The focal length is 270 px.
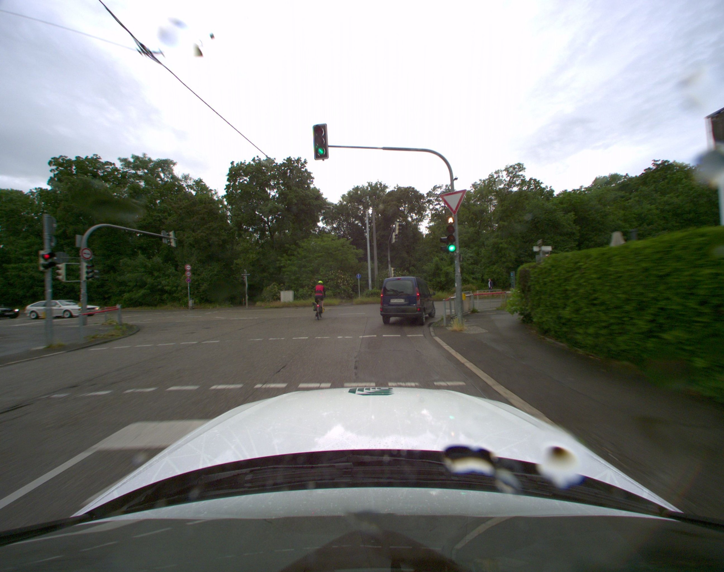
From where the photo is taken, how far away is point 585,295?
15.9 ft

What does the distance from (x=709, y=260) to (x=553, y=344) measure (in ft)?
10.7

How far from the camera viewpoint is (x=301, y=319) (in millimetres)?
13003

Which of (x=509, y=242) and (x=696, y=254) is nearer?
(x=696, y=254)

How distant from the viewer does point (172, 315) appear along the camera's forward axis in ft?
60.8

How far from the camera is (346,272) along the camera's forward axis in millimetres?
31587

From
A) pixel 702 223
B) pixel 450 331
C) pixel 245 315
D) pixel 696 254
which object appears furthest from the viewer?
pixel 245 315

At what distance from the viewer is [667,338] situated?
11.5ft

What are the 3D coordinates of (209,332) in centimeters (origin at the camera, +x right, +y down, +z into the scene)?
(-589, 177, 1012)

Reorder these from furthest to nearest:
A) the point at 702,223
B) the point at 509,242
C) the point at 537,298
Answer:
the point at 509,242
the point at 537,298
the point at 702,223

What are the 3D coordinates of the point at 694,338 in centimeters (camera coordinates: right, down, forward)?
(389, 63, 322)

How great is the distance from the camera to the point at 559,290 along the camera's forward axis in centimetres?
554

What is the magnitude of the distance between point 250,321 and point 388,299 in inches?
287

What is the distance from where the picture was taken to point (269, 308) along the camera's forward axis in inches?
891

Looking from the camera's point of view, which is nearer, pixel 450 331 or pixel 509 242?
pixel 450 331

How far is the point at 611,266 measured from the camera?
425cm

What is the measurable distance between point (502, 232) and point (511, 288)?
25611 mm

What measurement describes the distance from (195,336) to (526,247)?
34.4 m

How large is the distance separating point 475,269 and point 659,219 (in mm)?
24090

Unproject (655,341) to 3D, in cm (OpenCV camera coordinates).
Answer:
(393, 77, 369)

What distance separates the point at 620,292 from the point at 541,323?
277 centimetres

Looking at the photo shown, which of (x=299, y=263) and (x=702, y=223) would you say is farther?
(x=299, y=263)

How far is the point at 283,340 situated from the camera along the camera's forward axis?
7.73 meters
